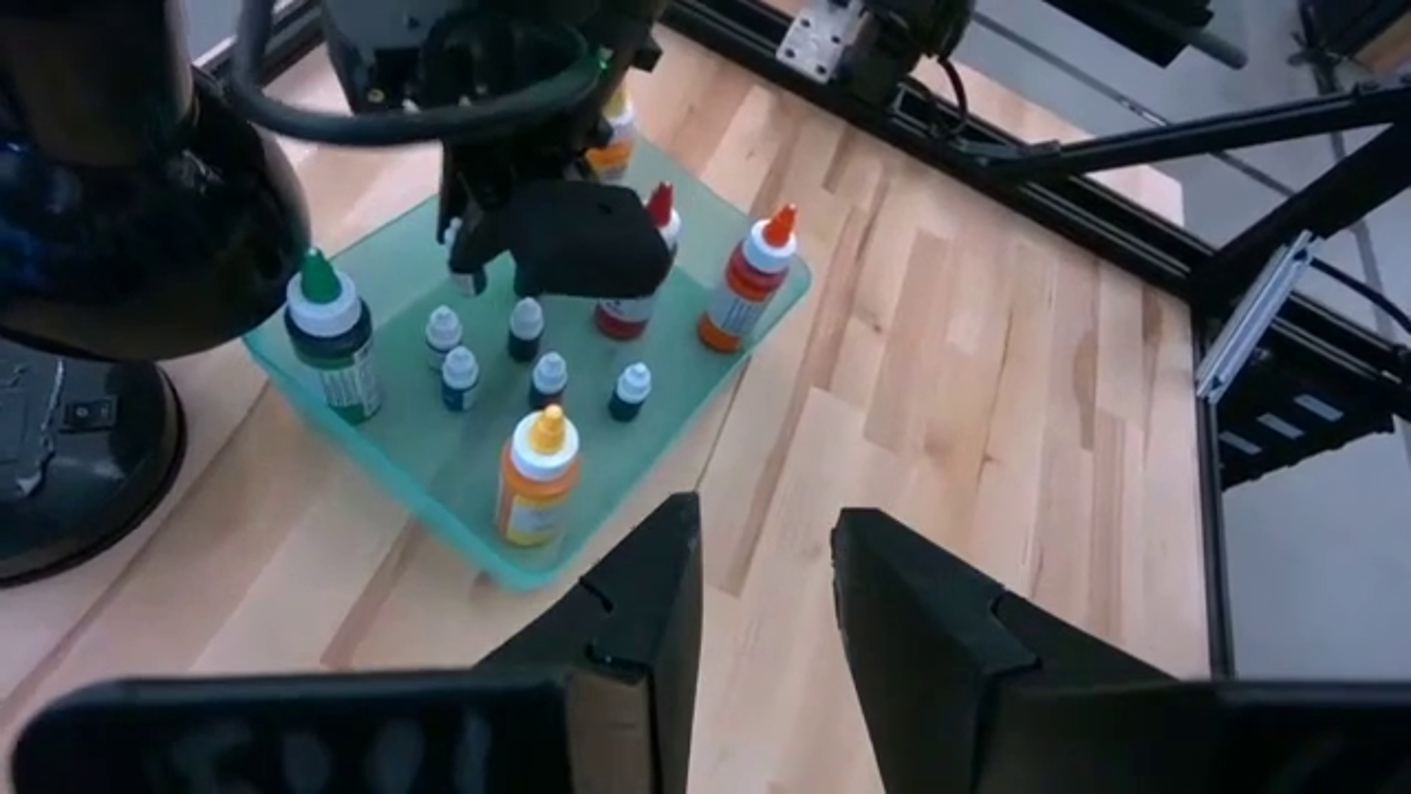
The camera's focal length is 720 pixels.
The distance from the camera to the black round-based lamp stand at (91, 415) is 12.2 in.
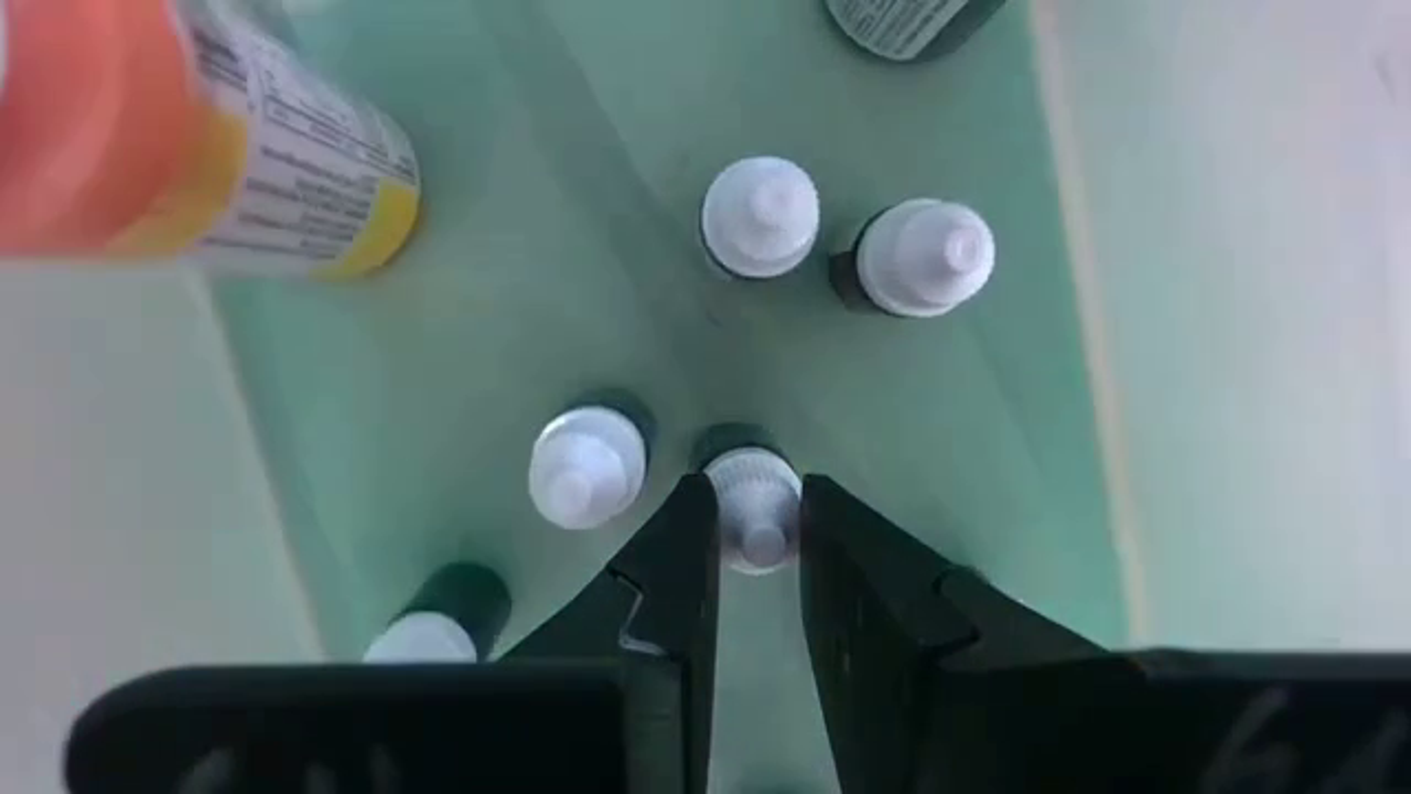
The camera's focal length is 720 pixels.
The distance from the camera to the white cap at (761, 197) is 3.9 in.
